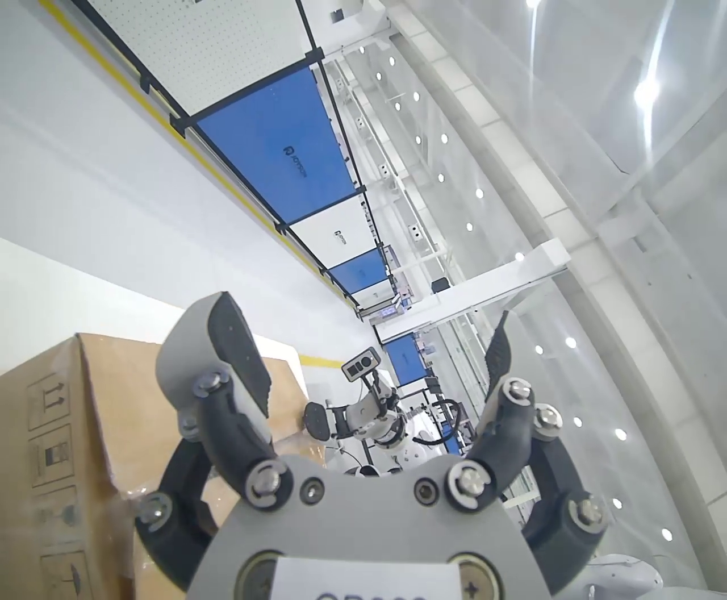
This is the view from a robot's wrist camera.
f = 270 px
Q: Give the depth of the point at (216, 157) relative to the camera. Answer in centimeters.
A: Approximately 235.4 cm
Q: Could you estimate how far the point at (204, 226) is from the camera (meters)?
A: Approximately 1.843 m
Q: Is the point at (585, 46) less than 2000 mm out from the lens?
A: Nope
